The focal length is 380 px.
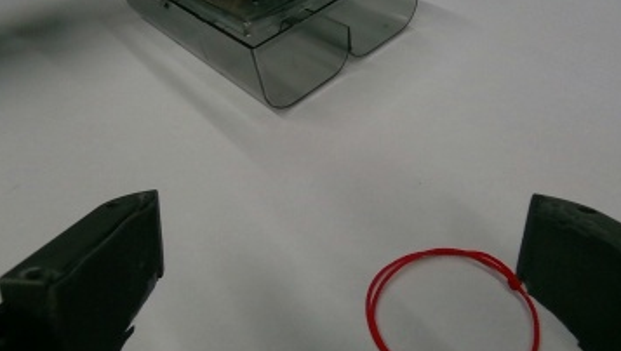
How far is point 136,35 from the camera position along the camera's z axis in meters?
0.288

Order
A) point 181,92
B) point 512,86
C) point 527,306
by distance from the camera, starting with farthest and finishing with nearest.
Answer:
point 181,92
point 512,86
point 527,306

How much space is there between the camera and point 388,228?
155mm

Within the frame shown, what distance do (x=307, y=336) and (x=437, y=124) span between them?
118mm

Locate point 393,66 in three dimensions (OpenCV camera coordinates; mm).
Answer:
(49, -64, 222)

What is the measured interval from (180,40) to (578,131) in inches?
9.54

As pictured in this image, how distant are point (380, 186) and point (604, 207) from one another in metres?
0.087

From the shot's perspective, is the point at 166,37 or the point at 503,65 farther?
the point at 166,37

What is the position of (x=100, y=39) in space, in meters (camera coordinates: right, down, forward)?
(-0.166, -0.108, 0.291)

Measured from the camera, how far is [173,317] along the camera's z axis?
143 millimetres

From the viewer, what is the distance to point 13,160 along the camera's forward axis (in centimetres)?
21.2

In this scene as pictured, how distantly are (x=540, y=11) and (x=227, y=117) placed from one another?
0.676 feet

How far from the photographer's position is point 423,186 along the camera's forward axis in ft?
0.546

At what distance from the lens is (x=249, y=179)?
7.13 inches

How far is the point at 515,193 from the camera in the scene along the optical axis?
158 millimetres

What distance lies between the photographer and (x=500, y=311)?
130 mm

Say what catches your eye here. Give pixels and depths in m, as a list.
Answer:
- box (280,26): 0.184 m

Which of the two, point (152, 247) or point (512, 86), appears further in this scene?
point (512, 86)
